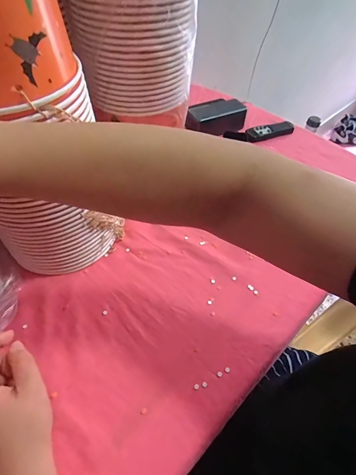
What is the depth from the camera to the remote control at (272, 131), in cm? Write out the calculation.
Edges: (246, 137), (293, 125)
Physical span parallel to the image plane ≈ 10.8 cm
Apparent span = √((293 - 246)² + (137 - 125)²) = 49 px
Focal length ≈ 280 px
Depth = focal length · physical span / apparent span = 280 · 10.8 / 49 = 61.7 cm
